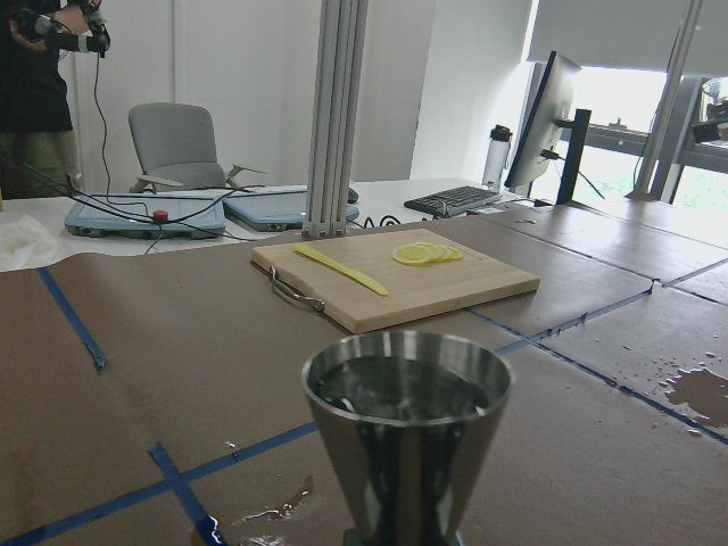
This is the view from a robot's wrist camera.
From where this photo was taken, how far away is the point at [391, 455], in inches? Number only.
6.9

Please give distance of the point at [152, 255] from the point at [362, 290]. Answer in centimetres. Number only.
28.7

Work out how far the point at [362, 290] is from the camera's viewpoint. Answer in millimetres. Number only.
619

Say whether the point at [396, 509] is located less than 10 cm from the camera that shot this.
nope

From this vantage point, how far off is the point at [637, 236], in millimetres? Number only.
1130

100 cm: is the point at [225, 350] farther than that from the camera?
nope

